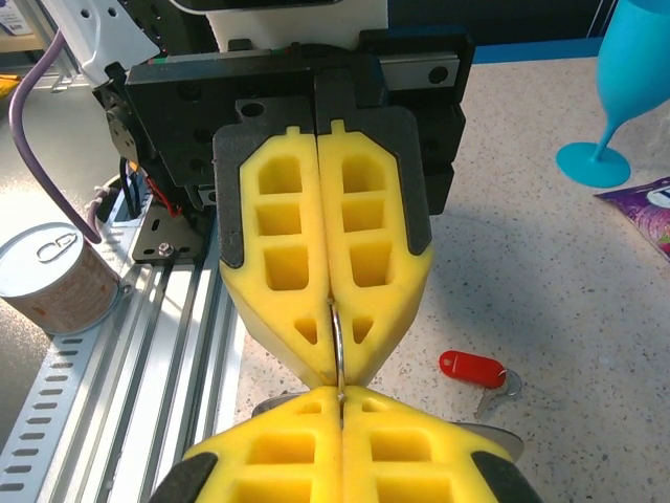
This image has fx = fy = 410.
A person stands across from the camera looking straight at it. To that person, is the blue goblet on the right or left side of the red key seen at x=475, y=369? Format: JSON -> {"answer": "left"}
Using top-left origin pixel coordinates, which of the red key seen at x=475, y=369 or the blue goblet has the minimum vertical coordinate? Format: JSON -> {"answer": "the blue goblet"}
If a robot misplaced the blue goblet onto the red key seen at x=475, y=369's location, which direction in the image fixes it, right or left? Format: JSON -> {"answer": "right"}
